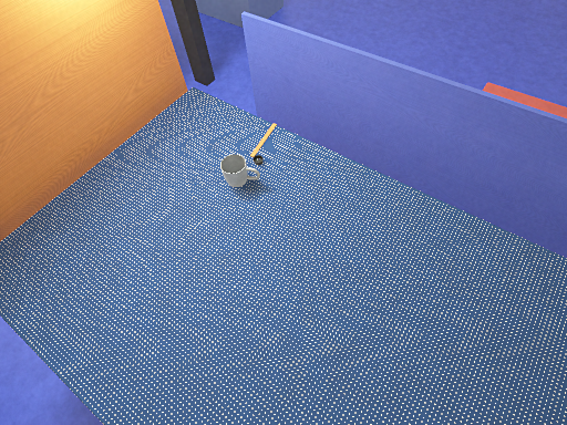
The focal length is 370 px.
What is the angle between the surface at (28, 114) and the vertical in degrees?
0

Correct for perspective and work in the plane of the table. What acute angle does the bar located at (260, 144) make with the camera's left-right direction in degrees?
64

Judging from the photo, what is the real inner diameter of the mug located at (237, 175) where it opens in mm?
75

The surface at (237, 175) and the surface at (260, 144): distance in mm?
197

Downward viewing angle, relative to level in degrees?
56

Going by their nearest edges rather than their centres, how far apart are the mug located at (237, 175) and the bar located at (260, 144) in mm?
67

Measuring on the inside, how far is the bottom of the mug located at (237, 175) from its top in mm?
70

